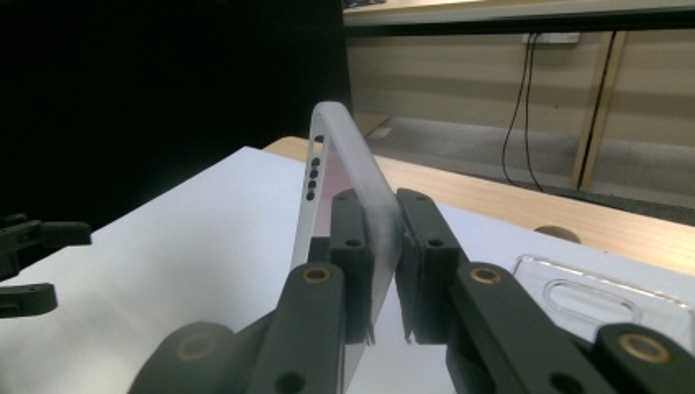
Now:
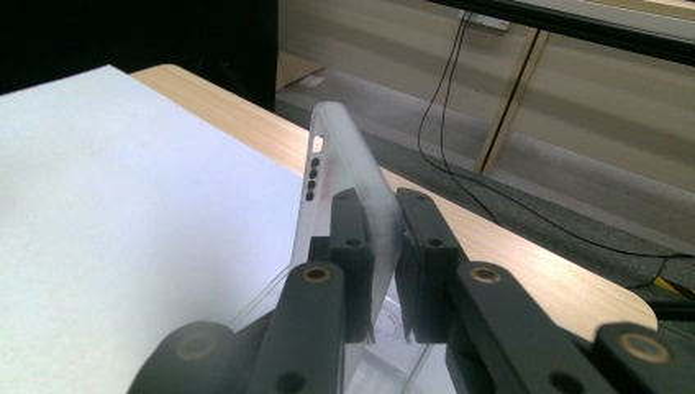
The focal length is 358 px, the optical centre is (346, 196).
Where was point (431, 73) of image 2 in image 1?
[505, 100]
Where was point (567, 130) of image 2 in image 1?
[675, 125]
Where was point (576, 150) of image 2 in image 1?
[691, 144]
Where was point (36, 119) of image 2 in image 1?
[211, 196]
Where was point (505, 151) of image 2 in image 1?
[600, 162]
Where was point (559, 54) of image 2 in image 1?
[645, 51]
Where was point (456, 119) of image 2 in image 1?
[539, 139]
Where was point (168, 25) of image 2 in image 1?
[261, 109]
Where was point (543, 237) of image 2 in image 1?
hidden
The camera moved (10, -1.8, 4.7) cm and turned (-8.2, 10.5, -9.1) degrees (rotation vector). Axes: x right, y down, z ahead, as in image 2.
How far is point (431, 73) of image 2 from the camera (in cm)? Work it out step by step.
Same point in image 1: (505, 100)
Lens distortion: small
Without the rotation = (505, 100) rotated by (8.2, -10.5, 9.1) degrees = (453, 72)
Shift in x = 453 - 431 = 22 px
Pixels from centre = 453 - 346 = 107 px
Depth = (focal length × move right - pixels from centre × move ahead) / shift = (358 × 10 - 107 × 4.7) / 22 = (3580 - 502.9) / 22 = 3077.1 / 22 = 139.9 cm
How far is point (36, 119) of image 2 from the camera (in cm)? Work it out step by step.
Same point in image 1: (211, 196)
Lens distortion: small
Without the rotation = (211, 196) rotated by (8.2, -10.5, 9.1) degrees = (133, 113)
Shift in x = 133 - 36 = 97 px
Pixels from centre = 133 - 346 = -213 px
Depth = (focal length × move right - pixels from centre × move ahead) / shift = (358 × 10 - (-213) × 4.7) / 97 = (3580 - (-1001.1)) / 97 = 4581.1 / 97 = 47.2 cm
